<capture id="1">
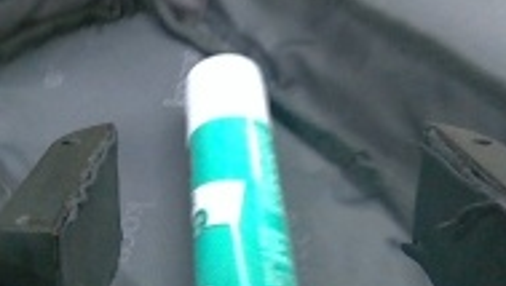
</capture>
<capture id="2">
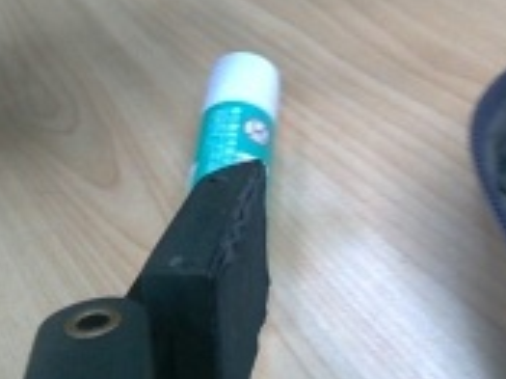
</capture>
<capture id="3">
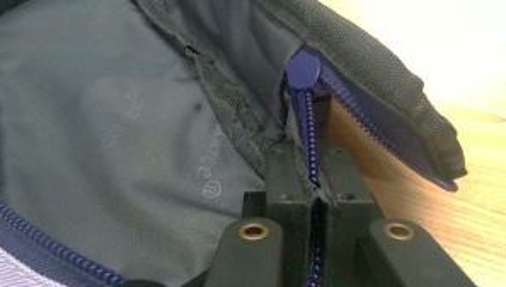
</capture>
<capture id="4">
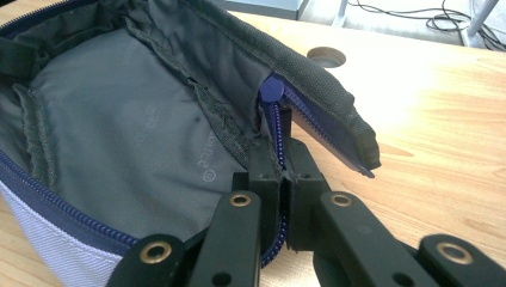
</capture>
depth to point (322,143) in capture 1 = 18.8cm.
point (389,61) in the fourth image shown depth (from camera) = 32.5cm.
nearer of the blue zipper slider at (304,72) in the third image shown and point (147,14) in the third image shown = The blue zipper slider at (304,72) in the third image shown.
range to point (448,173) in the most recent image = 22.0cm.
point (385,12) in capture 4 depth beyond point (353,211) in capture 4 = 163.4cm.
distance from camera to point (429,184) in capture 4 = 21.2cm.
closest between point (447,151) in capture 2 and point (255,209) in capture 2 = Point (255,209) in capture 2.
